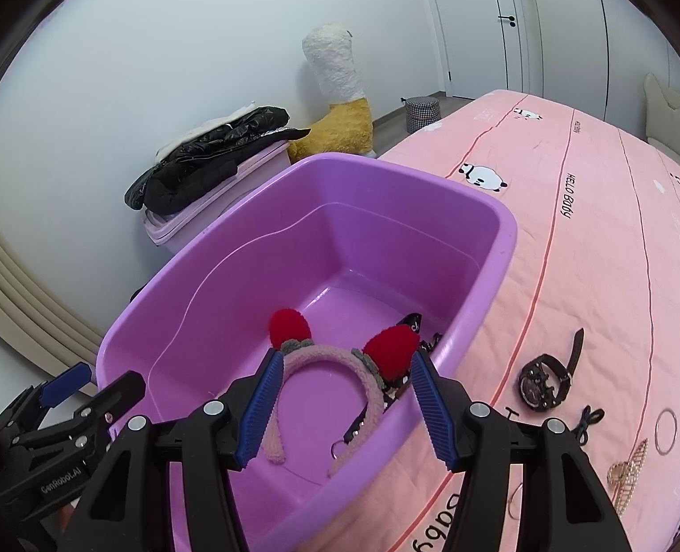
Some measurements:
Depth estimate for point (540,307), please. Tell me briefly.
Depth: 30.7 centimetres.
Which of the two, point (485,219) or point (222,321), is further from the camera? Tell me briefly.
It would be point (222,321).
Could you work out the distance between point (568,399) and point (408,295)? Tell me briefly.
Close to 26.5 centimetres.
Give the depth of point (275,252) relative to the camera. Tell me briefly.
It's about 32.8 centimetres away.
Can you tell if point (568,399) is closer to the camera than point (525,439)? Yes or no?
no
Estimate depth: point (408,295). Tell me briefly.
The camera is 35.9 centimetres from point (408,295).
